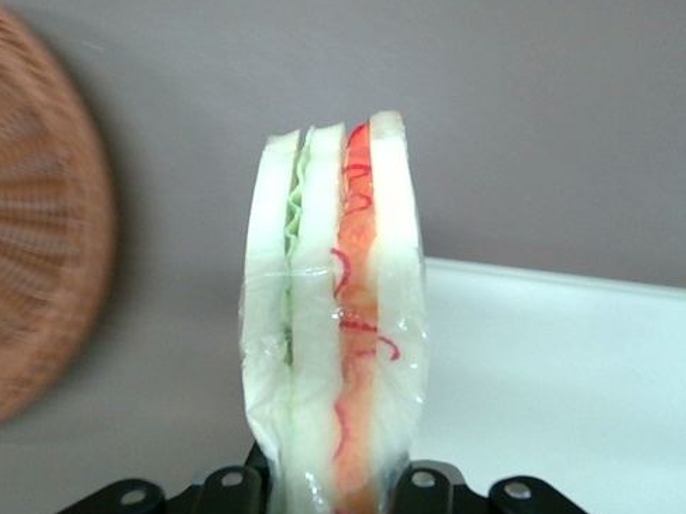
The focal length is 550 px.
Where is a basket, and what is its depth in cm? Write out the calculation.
Pixel: (0, 211)
Endpoints: (19, 23), (19, 410)
Apparent size = 410 − 23 = 387 px
Real size ≈ 22.4 cm
Depth = focal length × real size / apparent size = 550 × 22.4 / 387 = 31.8 cm
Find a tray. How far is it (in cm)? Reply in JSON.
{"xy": [626, 409], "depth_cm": 40.8}
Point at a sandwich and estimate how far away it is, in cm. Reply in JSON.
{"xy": [330, 338], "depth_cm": 14.3}
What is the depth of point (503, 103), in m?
0.376
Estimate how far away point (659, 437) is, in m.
0.413
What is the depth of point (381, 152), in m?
0.179
